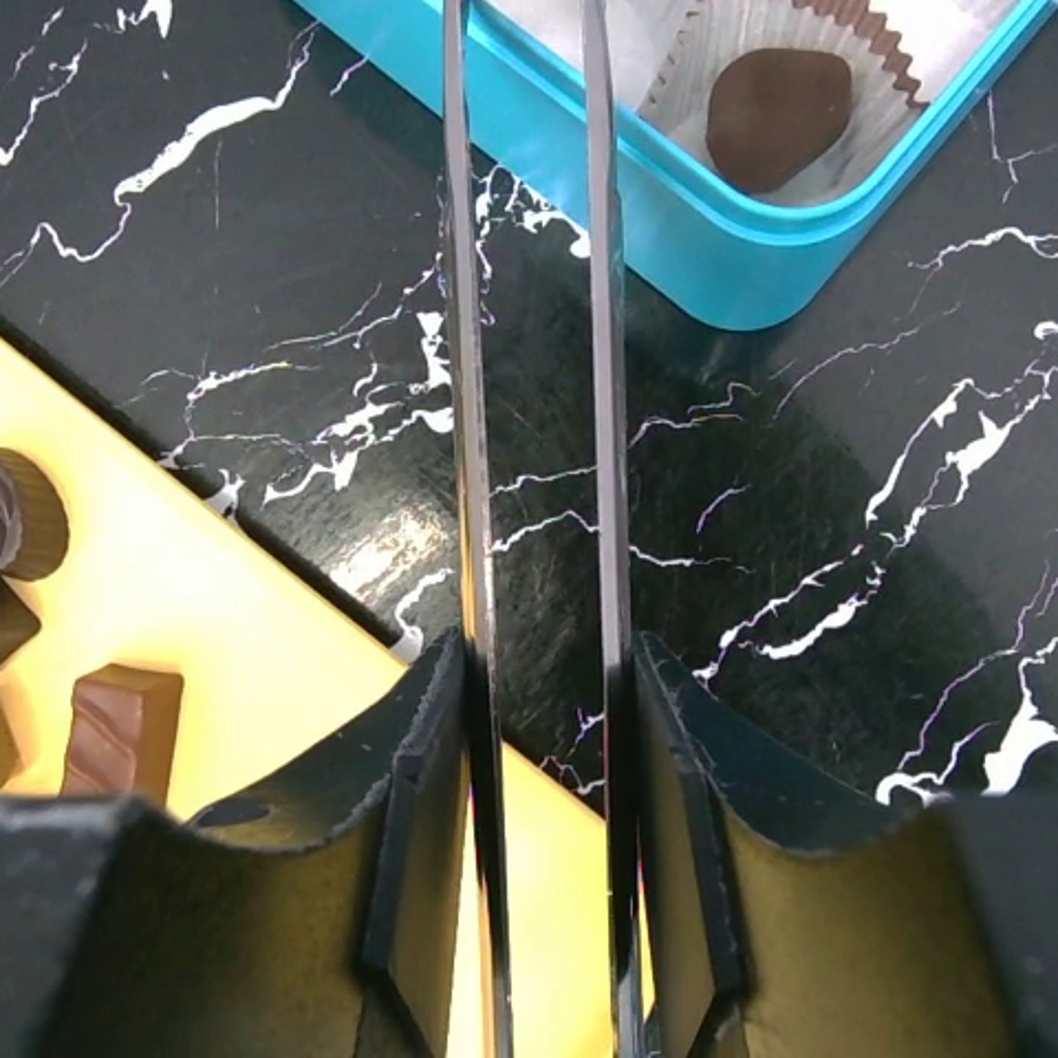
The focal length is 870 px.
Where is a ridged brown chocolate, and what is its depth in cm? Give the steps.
Position in the image: (1, 508)
Edges: (0, 450), (0, 571)
Span in pixels = 571 - 450 = 121 px
True span ≈ 2.9 cm
Distance = focal length · true span / span in pixels = 870 · 2.9 / 121 = 20.9 cm
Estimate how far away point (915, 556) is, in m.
0.208
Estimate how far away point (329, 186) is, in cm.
22.3
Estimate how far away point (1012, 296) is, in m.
0.212
